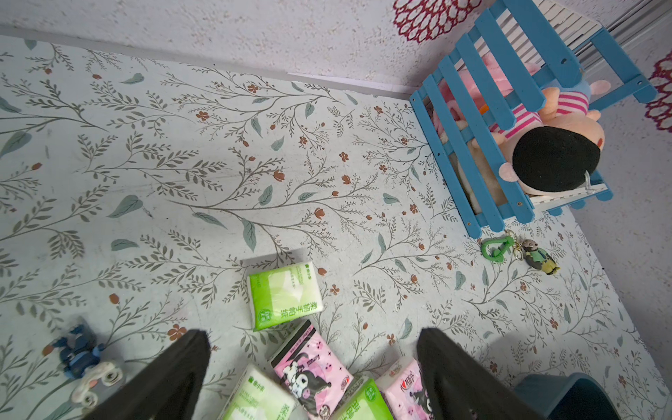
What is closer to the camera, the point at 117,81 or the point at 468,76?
the point at 117,81

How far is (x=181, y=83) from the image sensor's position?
0.34 m

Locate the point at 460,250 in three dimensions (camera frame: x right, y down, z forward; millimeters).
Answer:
(239, 69, 400)

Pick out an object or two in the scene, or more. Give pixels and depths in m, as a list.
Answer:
- green pack (285, 294): 0.254 m
- small blue toy (78, 348): 0.192 m

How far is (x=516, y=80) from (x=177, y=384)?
0.47 metres

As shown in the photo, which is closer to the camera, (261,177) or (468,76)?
(261,177)

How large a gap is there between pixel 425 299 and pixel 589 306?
407mm

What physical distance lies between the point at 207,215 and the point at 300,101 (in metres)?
0.24

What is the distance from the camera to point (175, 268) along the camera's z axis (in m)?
0.25

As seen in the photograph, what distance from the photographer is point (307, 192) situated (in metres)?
0.34

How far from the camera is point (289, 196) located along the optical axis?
12.95 inches

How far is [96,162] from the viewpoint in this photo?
26.2cm

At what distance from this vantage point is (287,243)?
0.997ft

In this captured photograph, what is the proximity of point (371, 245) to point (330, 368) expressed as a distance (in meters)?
0.16

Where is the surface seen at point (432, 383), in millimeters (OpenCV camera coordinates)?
(42, 61, 87)

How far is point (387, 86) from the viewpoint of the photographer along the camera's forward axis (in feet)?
1.73

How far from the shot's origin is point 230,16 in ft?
1.15

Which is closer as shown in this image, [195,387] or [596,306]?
[195,387]
